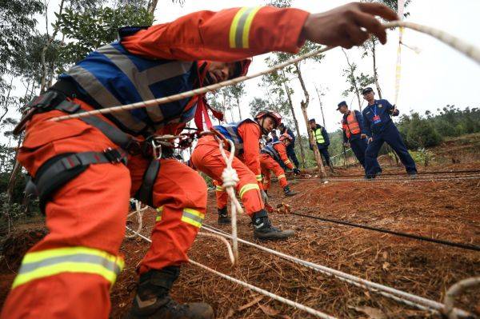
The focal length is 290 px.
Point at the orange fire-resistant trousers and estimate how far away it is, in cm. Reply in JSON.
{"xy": [217, 166], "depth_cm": 236.5}
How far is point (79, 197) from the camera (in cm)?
93.4
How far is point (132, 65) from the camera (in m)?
1.193
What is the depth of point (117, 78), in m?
1.176
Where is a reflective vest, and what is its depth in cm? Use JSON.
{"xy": [135, 85], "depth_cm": 120.0}
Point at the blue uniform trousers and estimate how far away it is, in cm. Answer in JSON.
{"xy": [394, 144], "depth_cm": 389.6}
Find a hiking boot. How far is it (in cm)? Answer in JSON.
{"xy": [267, 228], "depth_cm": 211.2}
